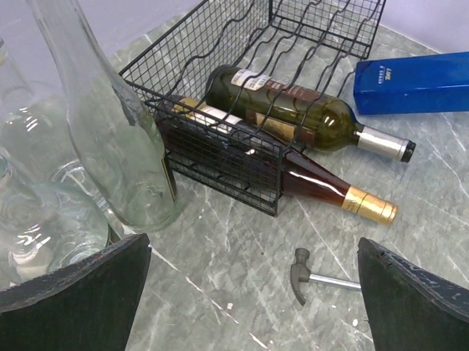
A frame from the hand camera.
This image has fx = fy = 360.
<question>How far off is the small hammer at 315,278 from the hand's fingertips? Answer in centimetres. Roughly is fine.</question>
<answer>29 cm</answer>
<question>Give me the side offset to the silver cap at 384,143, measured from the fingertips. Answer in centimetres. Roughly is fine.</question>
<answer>right 15 cm</answer>
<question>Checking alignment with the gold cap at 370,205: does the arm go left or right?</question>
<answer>right</answer>
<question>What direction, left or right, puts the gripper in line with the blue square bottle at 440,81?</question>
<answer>right</answer>
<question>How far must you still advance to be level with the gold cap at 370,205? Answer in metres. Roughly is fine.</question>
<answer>0.19 m</answer>
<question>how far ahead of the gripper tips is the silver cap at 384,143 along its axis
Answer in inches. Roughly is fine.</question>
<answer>11 in</answer>
